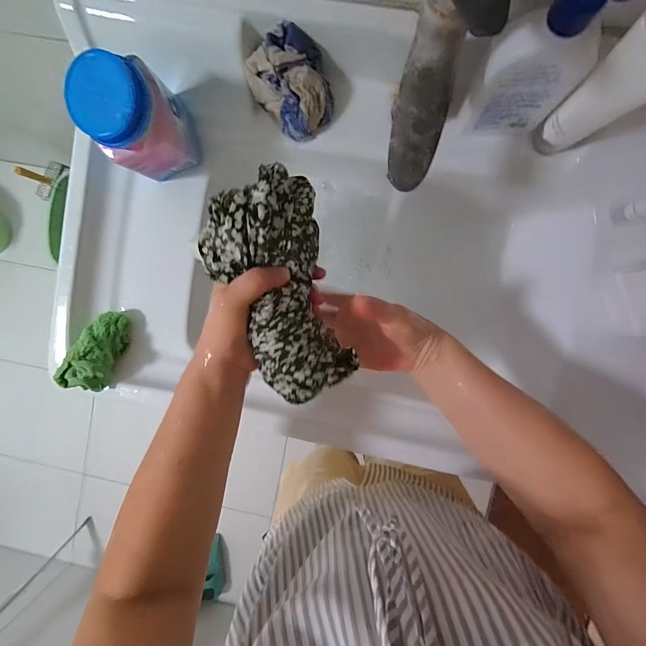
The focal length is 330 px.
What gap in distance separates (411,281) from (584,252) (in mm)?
212

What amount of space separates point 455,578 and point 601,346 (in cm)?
33.1

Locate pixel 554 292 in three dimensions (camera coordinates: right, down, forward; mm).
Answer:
(307, -40, 444)

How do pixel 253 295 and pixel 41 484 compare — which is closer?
pixel 253 295

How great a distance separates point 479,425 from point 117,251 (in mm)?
484

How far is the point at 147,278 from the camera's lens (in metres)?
0.460

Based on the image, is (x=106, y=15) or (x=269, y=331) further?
(x=106, y=15)

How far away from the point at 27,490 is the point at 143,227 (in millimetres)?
1798

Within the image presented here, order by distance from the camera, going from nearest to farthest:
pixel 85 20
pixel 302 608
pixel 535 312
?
pixel 302 608
pixel 85 20
pixel 535 312

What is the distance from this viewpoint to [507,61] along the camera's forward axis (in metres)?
0.286

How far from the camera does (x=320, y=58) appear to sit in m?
0.375

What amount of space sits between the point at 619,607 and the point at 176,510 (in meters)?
0.305

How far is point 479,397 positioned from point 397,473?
279mm

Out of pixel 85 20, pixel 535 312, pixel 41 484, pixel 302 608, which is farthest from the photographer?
pixel 41 484

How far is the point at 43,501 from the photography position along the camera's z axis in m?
1.577

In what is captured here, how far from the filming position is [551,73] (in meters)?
0.291

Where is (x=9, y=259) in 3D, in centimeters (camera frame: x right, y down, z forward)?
(-133.7, -27.1, 142.8)

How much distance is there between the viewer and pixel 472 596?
247 mm

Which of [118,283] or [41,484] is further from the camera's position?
[41,484]

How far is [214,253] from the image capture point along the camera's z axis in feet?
0.898

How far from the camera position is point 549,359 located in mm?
448

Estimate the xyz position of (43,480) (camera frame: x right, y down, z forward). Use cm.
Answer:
(-131.5, 74.0, 157.4)

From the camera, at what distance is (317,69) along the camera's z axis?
38.1 centimetres
